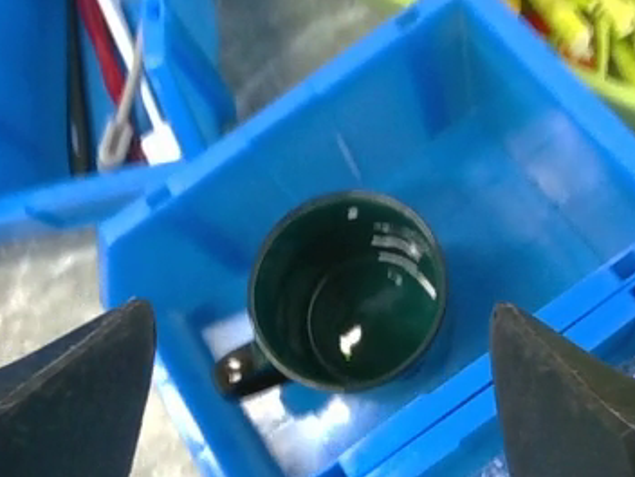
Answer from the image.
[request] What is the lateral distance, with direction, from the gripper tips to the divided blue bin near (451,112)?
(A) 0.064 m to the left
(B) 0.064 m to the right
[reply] (B)
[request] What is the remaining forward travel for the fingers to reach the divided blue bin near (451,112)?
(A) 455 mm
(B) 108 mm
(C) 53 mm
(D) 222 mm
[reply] (D)
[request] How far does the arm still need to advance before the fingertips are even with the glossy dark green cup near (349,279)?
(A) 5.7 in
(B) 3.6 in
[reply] (A)
